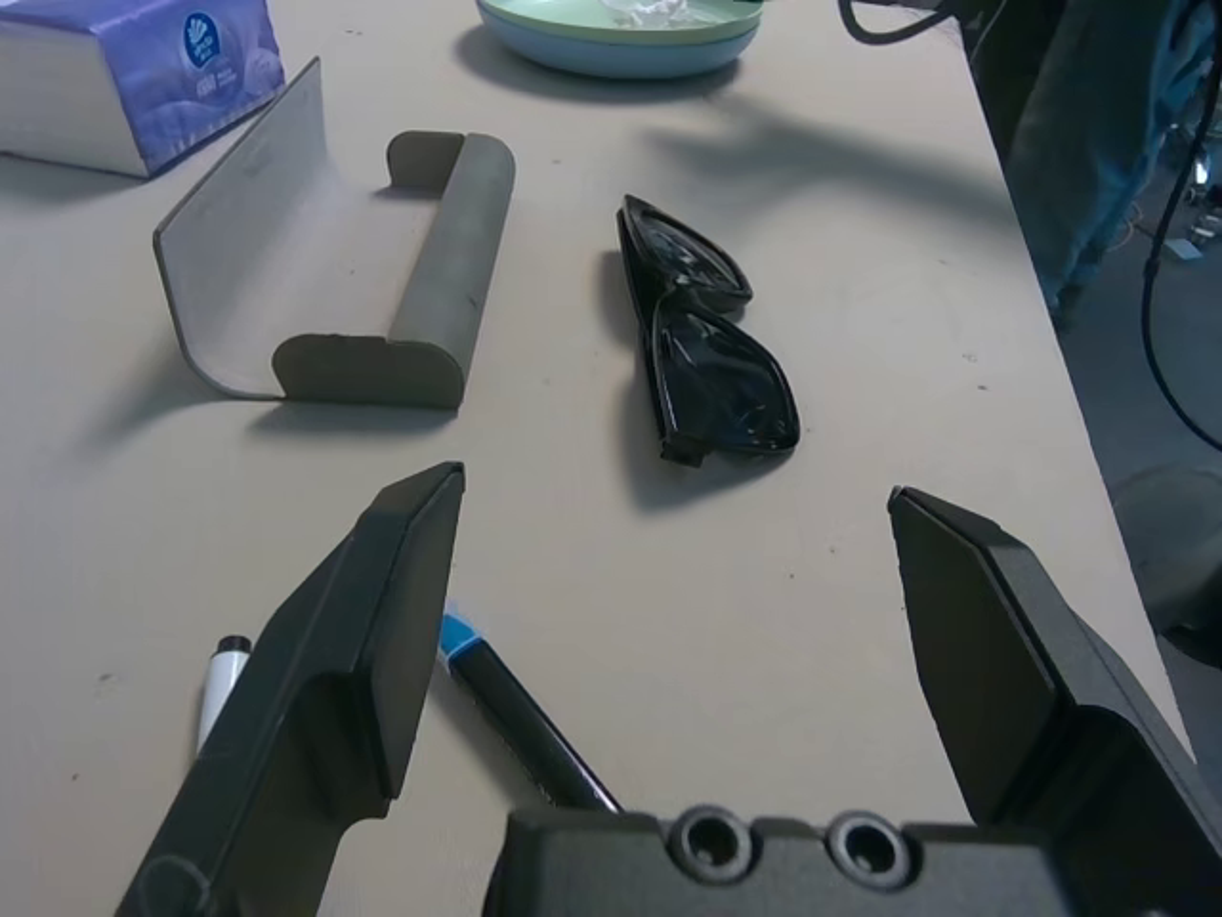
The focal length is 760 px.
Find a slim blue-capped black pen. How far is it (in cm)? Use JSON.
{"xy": [510, 702], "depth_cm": 17.5}
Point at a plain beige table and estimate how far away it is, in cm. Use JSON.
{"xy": [820, 251], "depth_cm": 34.9}
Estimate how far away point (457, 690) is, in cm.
18.4
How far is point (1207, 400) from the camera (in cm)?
148.5
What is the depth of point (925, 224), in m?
0.374
